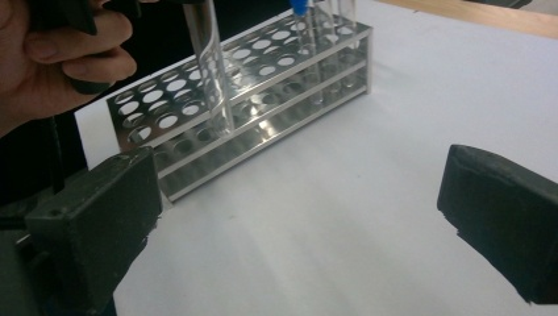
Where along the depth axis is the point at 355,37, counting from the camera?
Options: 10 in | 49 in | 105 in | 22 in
10 in
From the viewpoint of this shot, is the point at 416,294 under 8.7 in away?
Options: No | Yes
Yes
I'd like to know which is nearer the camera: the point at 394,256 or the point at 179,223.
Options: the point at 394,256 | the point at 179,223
the point at 394,256
